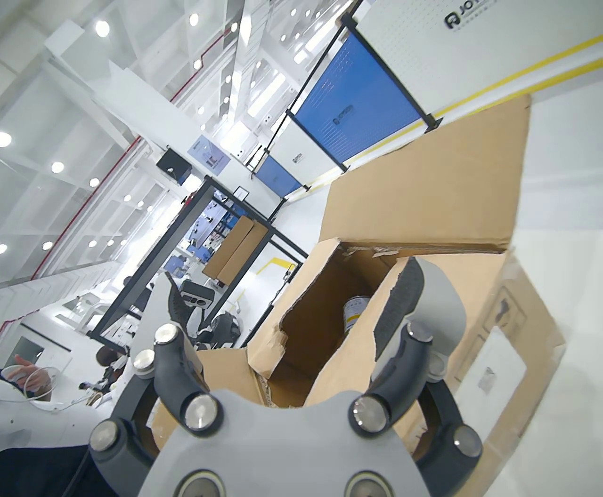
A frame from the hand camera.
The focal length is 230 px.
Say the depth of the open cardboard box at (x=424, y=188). roughly 222 mm
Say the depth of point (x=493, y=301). roughly 143 mm
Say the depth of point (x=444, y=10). roughly 1262 mm
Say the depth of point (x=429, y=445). roughly 65 mm
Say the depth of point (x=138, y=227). roughly 5408 mm
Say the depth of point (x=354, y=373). roughly 193 mm
